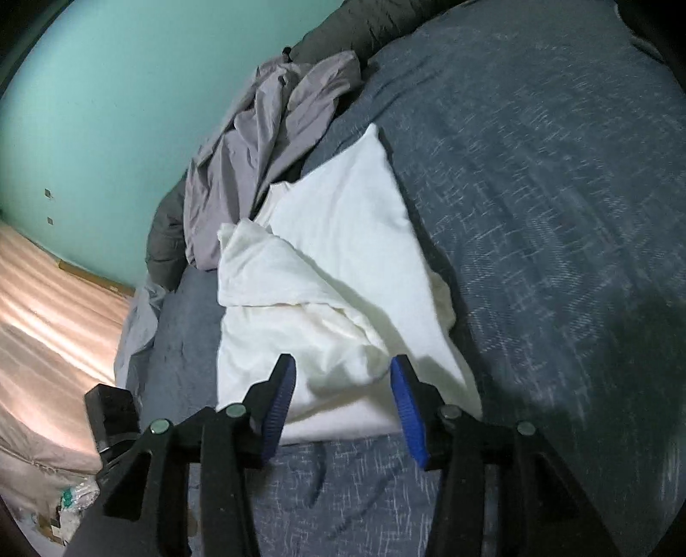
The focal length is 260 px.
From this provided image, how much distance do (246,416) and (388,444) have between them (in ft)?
0.320

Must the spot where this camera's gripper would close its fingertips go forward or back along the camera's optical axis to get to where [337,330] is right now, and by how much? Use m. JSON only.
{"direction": "forward", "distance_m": 0.028}

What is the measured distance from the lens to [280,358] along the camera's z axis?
0.113 meters

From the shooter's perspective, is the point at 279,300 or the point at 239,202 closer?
the point at 279,300

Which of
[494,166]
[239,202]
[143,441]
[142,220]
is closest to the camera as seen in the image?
[143,441]

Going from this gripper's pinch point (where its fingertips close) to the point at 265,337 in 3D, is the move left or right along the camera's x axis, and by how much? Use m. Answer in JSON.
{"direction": "left", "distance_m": 0.062}

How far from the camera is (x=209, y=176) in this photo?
51.0cm

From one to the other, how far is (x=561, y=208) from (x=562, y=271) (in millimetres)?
38

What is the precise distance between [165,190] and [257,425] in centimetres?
139.4

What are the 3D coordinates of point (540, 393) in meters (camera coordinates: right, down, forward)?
(0.087, 0.045, 0.088)

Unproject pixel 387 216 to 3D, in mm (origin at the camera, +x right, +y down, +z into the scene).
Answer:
(31, -56, 184)

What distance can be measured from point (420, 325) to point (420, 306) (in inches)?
0.42

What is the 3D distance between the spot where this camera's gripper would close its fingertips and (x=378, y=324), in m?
0.034

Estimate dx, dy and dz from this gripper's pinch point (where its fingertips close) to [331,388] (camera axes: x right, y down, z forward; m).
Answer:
(-0.008, 0.014, 0.006)

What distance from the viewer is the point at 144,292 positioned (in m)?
1.131

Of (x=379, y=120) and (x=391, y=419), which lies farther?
(x=379, y=120)

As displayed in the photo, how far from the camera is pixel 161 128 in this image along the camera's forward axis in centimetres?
75.9

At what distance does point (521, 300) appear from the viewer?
10.9 cm

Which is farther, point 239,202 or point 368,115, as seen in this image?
point 239,202

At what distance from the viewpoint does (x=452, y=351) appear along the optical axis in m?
0.114

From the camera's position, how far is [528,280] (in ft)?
0.357

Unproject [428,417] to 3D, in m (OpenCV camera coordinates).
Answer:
(0.027, 0.040, 0.075)

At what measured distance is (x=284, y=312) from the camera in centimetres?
19.3

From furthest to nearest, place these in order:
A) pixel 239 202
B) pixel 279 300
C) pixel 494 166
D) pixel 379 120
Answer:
pixel 239 202
pixel 379 120
pixel 279 300
pixel 494 166

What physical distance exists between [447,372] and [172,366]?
69.9 cm

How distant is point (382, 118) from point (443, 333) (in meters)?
0.294

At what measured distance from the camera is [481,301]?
0.417 ft
